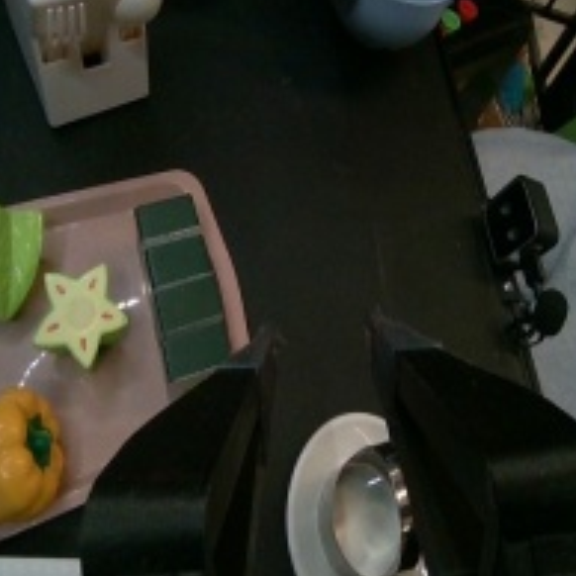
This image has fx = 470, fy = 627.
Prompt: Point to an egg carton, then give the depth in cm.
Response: I can't spot any egg carton.

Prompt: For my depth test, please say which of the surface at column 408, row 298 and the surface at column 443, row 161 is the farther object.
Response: The surface at column 443, row 161.

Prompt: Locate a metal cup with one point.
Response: column 363, row 518

